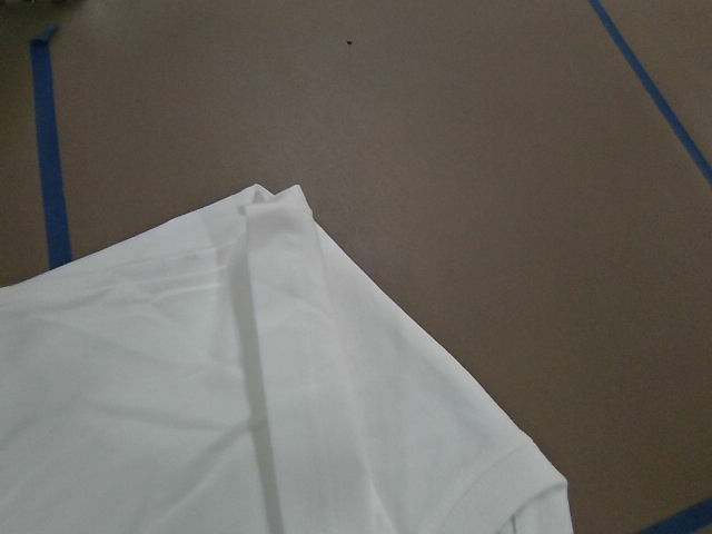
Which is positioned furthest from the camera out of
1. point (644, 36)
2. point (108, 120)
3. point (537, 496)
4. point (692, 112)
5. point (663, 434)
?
point (644, 36)

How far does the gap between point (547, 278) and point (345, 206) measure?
0.121 m

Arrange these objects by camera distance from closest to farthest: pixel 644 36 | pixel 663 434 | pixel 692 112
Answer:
pixel 663 434 < pixel 692 112 < pixel 644 36

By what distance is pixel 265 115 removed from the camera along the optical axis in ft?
1.007

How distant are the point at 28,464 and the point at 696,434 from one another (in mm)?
314

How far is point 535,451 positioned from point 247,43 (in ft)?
0.952

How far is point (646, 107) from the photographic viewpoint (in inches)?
14.52

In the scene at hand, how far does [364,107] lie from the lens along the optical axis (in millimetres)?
323

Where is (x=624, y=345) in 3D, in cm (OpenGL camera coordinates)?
(14.6, -4.4, -28.0)

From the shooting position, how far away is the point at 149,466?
21.5 centimetres

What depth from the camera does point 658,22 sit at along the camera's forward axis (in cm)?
41.7

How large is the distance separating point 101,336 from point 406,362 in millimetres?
143

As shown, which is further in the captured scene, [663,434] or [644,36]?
[644,36]

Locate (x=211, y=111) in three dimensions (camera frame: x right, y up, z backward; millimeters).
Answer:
(-85, 90, -301)

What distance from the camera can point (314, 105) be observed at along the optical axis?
0.317 meters

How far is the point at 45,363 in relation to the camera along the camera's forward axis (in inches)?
8.89

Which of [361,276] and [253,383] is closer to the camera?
[253,383]

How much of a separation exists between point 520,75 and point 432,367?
0.742 feet

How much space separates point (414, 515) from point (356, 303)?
3.99 inches

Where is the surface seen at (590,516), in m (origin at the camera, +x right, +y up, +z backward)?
(0.108, -0.116, -0.237)

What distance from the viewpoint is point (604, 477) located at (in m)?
0.246

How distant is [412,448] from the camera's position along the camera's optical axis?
23.6 cm

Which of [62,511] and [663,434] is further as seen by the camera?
[663,434]
